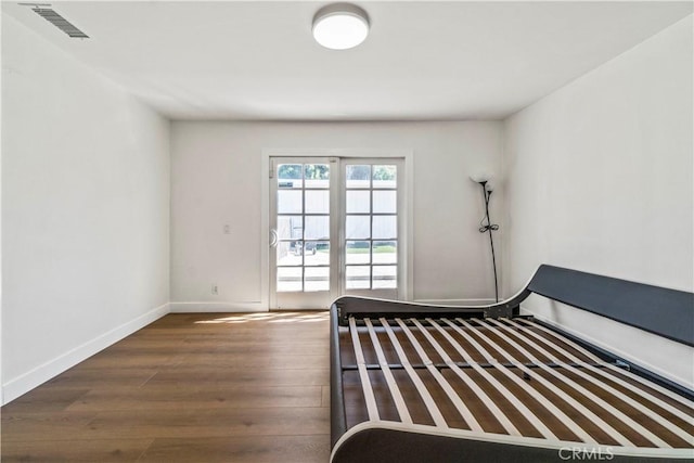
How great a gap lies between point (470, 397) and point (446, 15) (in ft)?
7.27

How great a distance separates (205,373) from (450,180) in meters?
3.16

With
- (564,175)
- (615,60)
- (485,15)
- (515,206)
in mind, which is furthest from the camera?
(515,206)

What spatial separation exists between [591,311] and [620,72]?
172 centimetres

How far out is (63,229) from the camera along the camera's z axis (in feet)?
6.96

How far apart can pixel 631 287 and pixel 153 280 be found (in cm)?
414

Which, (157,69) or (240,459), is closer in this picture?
(240,459)

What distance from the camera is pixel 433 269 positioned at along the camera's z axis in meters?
3.64

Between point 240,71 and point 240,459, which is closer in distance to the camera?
point 240,459

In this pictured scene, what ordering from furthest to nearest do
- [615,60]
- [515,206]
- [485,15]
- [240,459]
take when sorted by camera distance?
[515,206]
[615,60]
[485,15]
[240,459]

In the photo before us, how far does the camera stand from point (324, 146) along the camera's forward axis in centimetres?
360

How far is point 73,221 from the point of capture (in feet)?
7.23

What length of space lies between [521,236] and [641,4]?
212 cm

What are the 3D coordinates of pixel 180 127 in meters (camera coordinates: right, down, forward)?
(-1.95, -1.22, 3.53)

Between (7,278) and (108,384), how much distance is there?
2.85 feet

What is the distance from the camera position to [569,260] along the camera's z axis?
8.59 ft

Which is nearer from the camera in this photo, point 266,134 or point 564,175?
point 564,175

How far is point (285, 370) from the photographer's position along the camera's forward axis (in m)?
2.16

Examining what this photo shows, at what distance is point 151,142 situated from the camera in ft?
10.4

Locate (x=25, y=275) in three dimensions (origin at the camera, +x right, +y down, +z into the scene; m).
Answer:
(-1.98, 0.27, 1.86)

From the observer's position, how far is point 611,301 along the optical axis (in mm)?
2055

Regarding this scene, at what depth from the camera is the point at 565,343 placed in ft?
7.50

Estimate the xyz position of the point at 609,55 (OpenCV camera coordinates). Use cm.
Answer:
(188, -126, 216)
